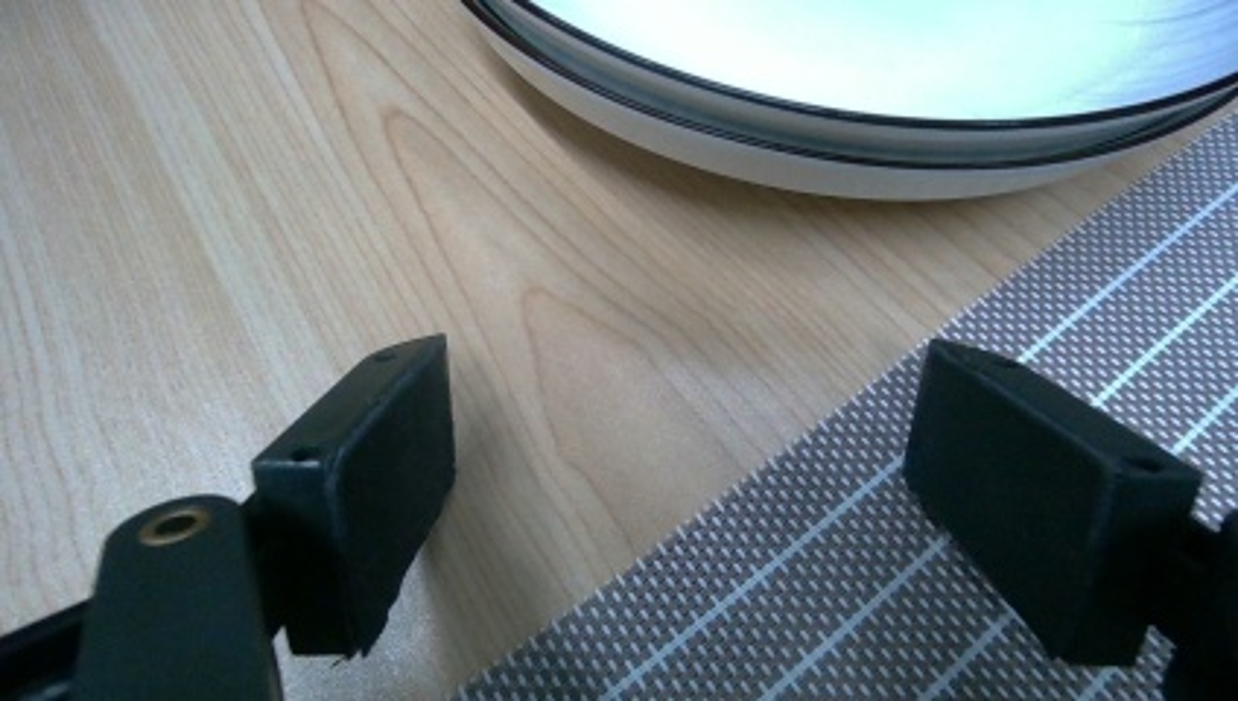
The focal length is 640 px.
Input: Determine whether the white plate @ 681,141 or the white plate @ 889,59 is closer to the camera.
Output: The white plate @ 681,141
